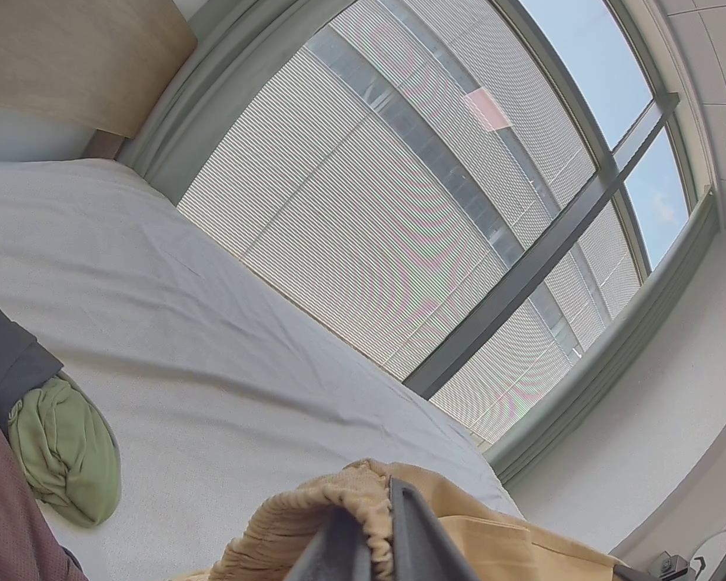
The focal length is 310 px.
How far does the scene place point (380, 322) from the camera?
141.9 centimetres

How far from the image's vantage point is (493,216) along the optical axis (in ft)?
4.567

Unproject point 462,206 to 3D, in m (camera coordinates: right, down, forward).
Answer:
(0.446, -0.387, 1.340)

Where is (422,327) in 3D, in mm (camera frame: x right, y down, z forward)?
(295, 182, 1483)

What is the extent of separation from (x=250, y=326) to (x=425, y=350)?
3.412 ft

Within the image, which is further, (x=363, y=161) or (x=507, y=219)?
(x=507, y=219)

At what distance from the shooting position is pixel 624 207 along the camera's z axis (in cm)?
148.3

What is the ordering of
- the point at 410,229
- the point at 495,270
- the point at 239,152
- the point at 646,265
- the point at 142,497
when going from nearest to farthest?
the point at 142,497, the point at 239,152, the point at 410,229, the point at 495,270, the point at 646,265

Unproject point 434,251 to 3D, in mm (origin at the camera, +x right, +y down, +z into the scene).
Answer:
(324, -179, 1374)

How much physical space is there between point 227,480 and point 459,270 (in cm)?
132.8

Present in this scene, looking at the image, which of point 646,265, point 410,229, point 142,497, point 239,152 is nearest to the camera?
point 142,497

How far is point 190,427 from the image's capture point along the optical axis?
33.5 cm

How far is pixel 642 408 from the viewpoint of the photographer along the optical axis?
4.645 feet

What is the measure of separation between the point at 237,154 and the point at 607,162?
187.9cm

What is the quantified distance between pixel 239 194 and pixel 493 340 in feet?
4.403

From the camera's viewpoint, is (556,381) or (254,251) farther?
(556,381)

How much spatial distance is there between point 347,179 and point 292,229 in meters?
0.294

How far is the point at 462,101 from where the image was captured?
1.192 metres

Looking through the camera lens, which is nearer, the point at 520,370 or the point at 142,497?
the point at 142,497

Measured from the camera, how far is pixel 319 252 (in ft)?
4.109

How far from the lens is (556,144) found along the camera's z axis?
1.351 metres

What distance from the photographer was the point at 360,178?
3.947ft

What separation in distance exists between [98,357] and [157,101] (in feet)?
3.103
